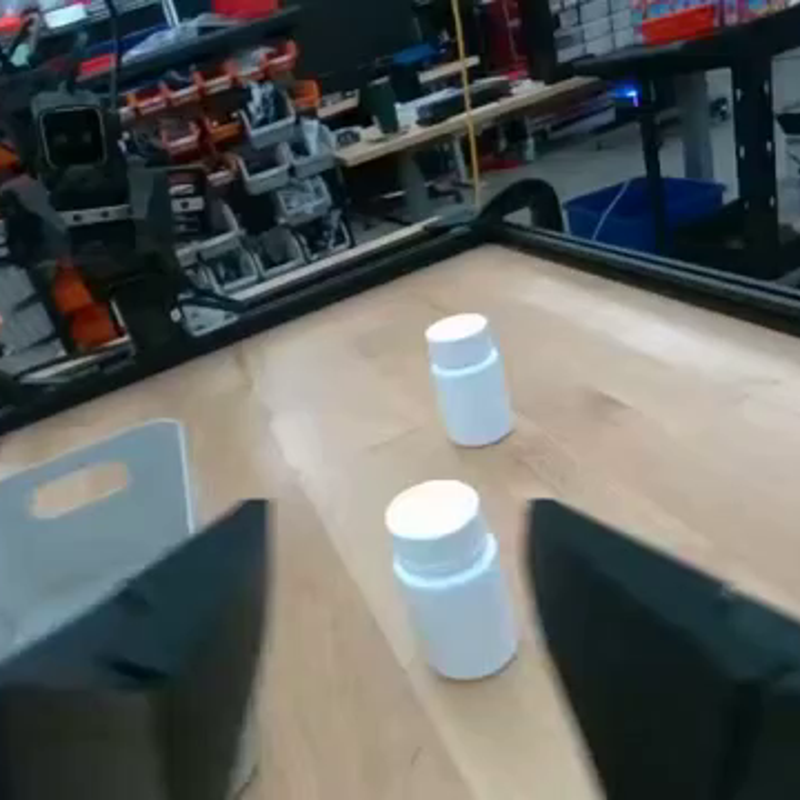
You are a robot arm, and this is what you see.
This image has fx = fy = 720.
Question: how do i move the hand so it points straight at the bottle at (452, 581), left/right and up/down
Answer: Right 3.4 centimeters; down 9.5 centimeters

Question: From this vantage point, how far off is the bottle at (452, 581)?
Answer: ~25.7 centimeters

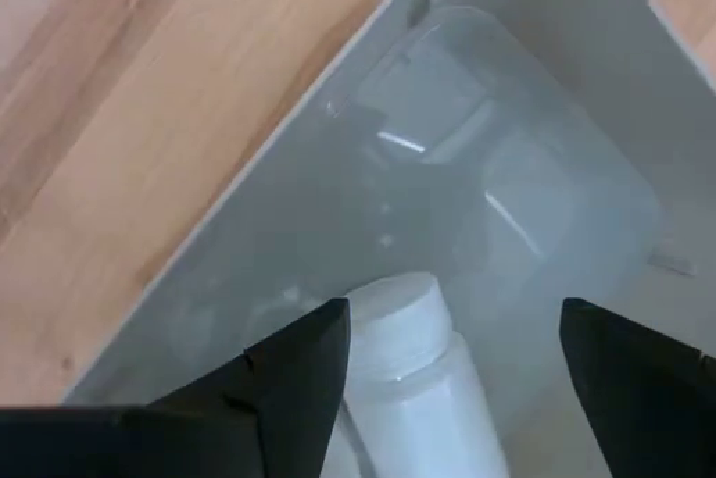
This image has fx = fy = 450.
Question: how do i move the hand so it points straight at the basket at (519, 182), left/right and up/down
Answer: Right 2.6 centimeters; up 2.0 centimeters

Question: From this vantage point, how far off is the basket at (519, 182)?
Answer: ~15.1 centimeters

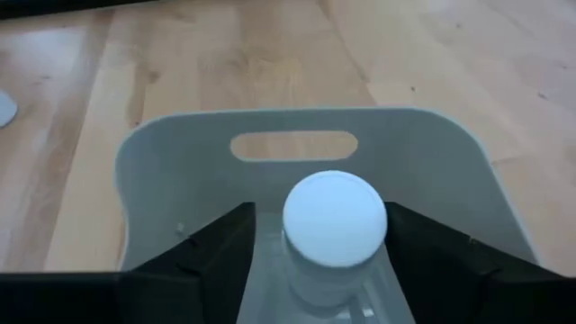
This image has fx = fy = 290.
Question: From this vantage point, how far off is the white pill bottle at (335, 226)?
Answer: ~9.3 centimeters

